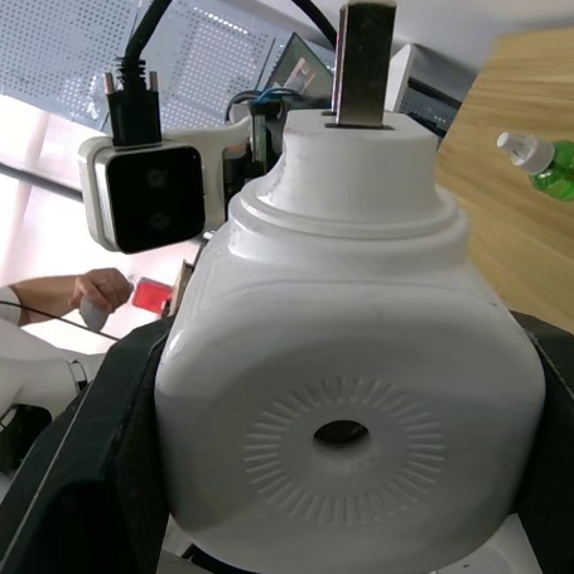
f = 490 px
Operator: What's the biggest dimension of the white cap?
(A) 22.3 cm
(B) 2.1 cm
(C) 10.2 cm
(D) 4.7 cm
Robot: D
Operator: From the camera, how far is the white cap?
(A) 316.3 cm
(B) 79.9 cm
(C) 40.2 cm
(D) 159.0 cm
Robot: C
